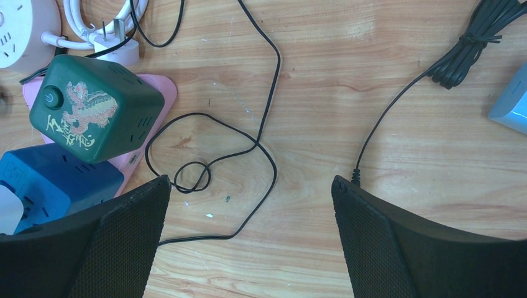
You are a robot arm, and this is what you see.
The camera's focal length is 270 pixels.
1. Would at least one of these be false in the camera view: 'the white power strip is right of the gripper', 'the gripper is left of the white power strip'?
Yes.
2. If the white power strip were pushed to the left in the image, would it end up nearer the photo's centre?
No.
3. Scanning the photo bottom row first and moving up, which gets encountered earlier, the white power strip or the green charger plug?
The green charger plug.
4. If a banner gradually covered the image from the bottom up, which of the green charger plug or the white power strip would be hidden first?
The green charger plug.
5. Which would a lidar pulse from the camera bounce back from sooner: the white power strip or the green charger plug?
The green charger plug.
